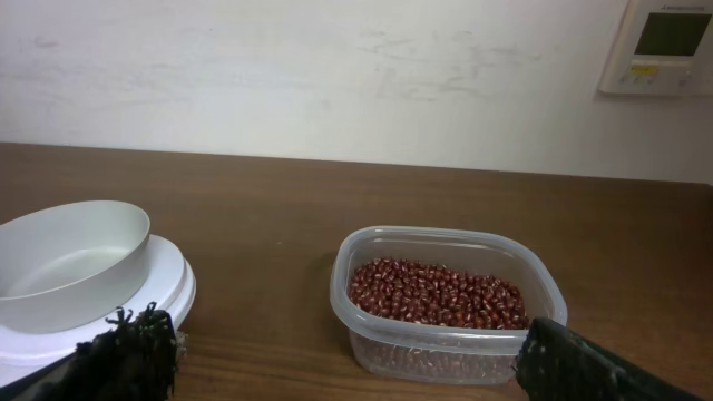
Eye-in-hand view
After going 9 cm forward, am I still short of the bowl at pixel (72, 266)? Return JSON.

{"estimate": true}

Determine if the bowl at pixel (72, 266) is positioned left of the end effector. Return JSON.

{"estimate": true}

